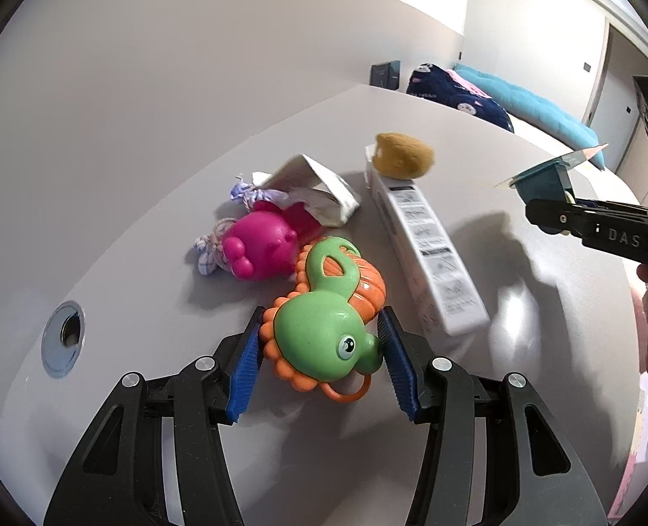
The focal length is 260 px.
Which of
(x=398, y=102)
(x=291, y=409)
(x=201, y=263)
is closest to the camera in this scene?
(x=291, y=409)

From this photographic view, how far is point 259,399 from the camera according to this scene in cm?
11.4

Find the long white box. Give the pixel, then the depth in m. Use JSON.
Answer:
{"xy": [424, 244], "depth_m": 0.138}

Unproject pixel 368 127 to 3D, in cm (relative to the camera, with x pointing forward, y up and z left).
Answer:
(29.1, 16.8, -5.5)

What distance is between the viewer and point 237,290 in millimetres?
151

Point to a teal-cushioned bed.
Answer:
(532, 105)

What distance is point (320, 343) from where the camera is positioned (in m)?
0.09

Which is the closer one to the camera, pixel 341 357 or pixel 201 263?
pixel 341 357

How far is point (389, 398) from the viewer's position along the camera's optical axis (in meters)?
0.11

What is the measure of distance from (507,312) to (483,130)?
0.33 meters

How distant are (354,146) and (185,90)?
0.18 m

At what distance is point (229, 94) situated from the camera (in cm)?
21.4

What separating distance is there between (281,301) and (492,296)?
0.446 ft

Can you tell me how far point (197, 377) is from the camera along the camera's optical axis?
67mm

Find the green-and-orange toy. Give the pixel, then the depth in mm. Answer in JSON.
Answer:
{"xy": [319, 328], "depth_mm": 93}

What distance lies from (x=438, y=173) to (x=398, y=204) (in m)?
0.11

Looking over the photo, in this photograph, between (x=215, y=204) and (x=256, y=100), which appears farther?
(x=256, y=100)

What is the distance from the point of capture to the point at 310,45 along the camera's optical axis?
264 millimetres

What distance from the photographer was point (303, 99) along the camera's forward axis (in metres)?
0.32

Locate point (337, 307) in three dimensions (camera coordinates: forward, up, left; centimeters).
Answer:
(10.0, -1.7, -0.5)
